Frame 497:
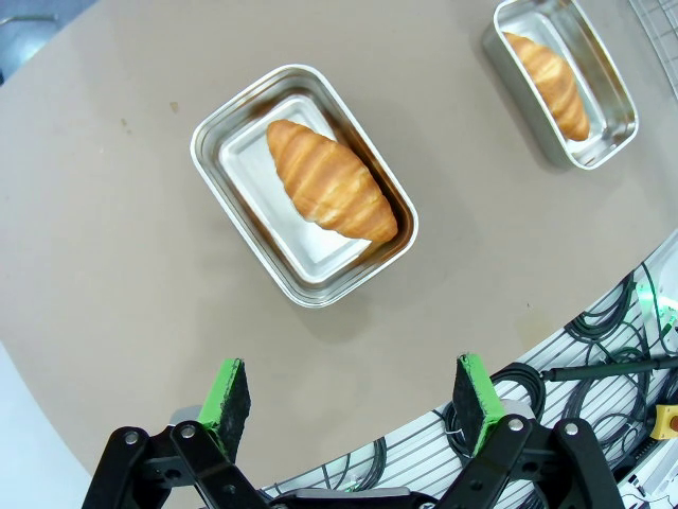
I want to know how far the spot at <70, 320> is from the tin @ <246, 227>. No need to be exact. Roughly 25 centimetres.
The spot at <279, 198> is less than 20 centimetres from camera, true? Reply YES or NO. NO.
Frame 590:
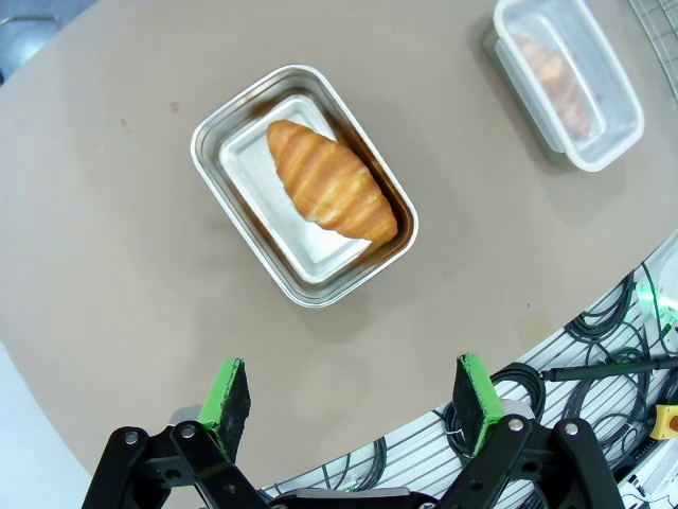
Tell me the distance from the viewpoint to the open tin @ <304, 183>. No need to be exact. Roughly 31 centimetres.
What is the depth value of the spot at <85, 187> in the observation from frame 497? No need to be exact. Roughly 34 centimetres.
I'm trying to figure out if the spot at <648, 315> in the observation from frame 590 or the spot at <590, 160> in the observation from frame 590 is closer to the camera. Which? The spot at <590, 160> in the observation from frame 590.
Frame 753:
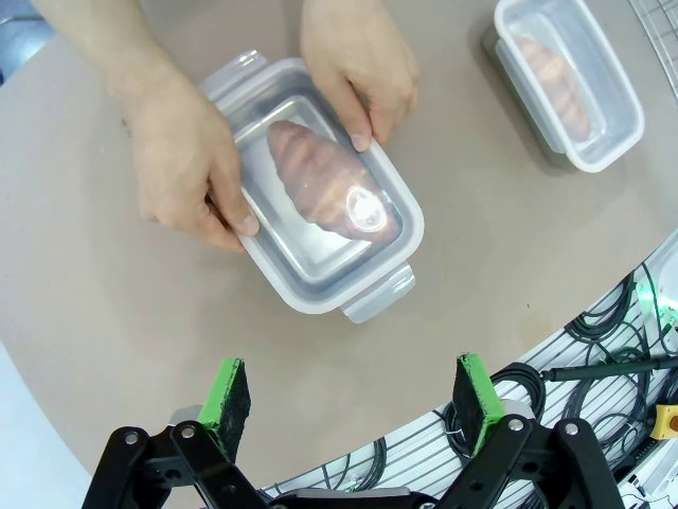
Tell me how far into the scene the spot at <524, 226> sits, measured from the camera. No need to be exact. Roughly 37 centimetres.
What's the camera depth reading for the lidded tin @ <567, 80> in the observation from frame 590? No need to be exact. Roughly 31 centimetres.
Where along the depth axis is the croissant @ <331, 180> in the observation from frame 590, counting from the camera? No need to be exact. Roughly 31 centimetres.
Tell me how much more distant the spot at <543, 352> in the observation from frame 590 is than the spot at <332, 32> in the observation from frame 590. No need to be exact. Roughly 20 centimetres.
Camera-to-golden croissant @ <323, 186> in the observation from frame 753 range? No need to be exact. Roughly 31 centimetres.
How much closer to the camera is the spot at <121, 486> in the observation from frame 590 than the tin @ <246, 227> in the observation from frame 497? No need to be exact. 26 centimetres.
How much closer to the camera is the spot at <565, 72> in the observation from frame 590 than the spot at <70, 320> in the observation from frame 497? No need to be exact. 5 centimetres.
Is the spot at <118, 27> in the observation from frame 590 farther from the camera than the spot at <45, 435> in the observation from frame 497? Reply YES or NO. NO.
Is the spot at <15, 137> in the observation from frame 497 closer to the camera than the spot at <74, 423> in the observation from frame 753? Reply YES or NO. YES.
